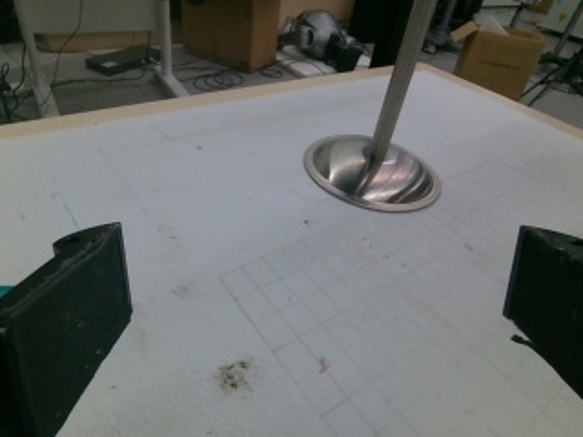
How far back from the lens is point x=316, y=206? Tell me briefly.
Roughly 375 mm from the viewpoint.

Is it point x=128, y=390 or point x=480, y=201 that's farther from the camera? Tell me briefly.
point x=480, y=201

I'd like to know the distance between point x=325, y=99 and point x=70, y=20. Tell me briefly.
~1635 mm

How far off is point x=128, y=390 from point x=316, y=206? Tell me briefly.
It's about 222 mm.

